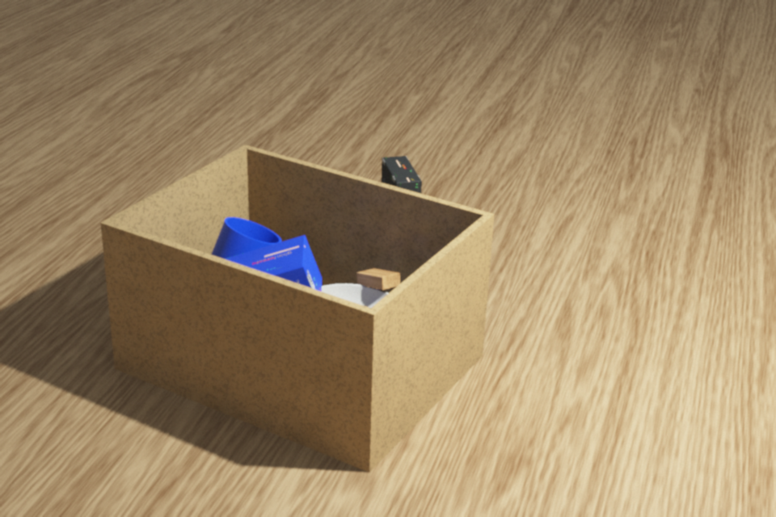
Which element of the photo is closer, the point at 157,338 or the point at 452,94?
the point at 157,338

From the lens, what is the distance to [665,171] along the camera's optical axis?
2190 mm

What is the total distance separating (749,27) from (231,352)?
2066 mm

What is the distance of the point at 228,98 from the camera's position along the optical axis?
2456 millimetres

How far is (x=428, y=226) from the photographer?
5.132 ft

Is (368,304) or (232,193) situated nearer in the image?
(368,304)

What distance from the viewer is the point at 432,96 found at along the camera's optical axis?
2501mm

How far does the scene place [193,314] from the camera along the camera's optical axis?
1.439 metres

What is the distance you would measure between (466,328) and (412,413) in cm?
14.7

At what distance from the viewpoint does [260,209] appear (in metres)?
1.710

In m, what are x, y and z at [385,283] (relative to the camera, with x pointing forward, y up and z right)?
(1.524, -0.033, -0.004)

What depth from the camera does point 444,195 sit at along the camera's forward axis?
2069 millimetres

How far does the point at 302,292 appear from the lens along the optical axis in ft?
4.355

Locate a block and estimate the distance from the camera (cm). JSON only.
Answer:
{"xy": [378, 279], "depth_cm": 152.4}

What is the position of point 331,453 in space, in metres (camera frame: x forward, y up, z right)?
(1.411, -0.236, -0.068)

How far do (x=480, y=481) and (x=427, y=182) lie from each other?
83.6cm

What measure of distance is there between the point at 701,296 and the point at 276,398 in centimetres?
71.9

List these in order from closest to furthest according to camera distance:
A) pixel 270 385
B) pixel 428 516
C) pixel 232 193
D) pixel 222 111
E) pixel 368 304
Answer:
pixel 428 516, pixel 270 385, pixel 368 304, pixel 232 193, pixel 222 111
